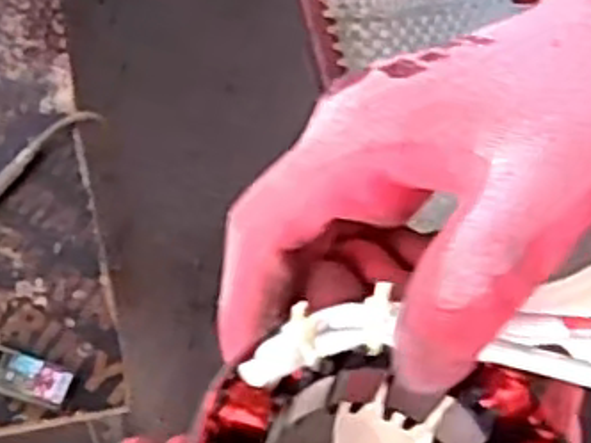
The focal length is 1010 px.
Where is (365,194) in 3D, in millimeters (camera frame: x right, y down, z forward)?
(17, -6, 250)

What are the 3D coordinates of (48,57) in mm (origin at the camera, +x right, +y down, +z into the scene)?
(-223, -148, 912)

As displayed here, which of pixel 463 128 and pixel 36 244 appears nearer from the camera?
pixel 463 128

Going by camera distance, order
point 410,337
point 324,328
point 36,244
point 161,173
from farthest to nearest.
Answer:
1. point 161,173
2. point 36,244
3. point 324,328
4. point 410,337

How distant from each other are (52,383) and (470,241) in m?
0.58

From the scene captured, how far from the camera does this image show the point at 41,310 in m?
0.79

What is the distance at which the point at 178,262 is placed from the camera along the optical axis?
145.7 centimetres

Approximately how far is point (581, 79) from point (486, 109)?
0.02m

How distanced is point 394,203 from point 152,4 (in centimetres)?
149.3

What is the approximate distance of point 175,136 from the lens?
154.5 centimetres

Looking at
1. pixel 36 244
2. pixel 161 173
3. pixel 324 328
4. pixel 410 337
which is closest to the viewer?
pixel 410 337

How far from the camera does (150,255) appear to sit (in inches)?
57.05

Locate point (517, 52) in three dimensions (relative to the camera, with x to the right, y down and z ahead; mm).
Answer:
(54, -41, 253)

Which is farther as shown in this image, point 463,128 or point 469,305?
point 463,128

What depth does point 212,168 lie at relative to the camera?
60.55 inches

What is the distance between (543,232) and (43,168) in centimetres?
68.9

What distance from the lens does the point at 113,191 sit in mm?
1473

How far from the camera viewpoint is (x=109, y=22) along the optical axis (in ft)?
5.36

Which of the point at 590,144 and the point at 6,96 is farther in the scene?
the point at 6,96

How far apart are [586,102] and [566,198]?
28 millimetres

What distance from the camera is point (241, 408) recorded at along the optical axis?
0.23 m

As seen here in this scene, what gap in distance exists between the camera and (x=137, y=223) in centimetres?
146.5

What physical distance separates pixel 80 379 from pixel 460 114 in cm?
57.1
